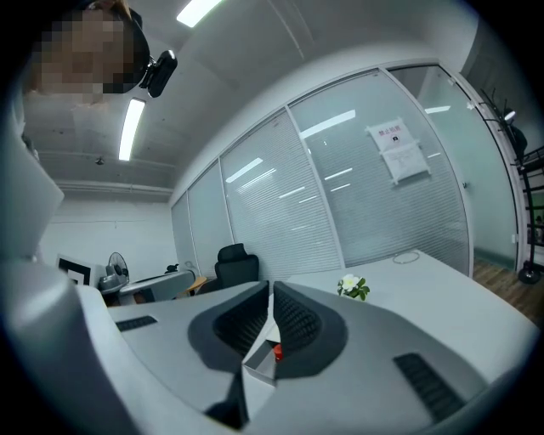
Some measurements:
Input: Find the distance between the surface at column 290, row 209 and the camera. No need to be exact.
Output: Looks like 1.1 m.
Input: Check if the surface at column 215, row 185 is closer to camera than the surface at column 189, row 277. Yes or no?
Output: no
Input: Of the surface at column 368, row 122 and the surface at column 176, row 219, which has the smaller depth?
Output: It's the surface at column 368, row 122.
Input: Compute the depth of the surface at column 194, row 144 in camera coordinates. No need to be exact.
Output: It's about 2.1 m away.
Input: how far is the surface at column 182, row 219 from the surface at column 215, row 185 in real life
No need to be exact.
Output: ~1.3 m
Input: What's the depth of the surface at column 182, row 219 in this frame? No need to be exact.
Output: I'd say 2.3 m.
